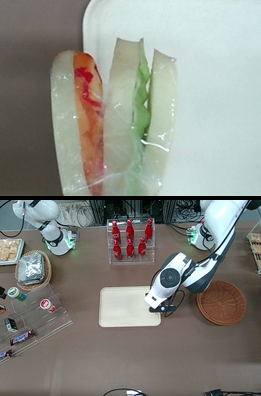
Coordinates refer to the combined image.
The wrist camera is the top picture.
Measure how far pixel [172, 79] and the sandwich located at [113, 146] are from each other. I'd say 2 inches.
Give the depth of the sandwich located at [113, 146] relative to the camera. Looks like 5 inches.
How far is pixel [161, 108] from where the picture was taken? 6 inches or so.
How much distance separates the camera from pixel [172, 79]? 6 inches or so.
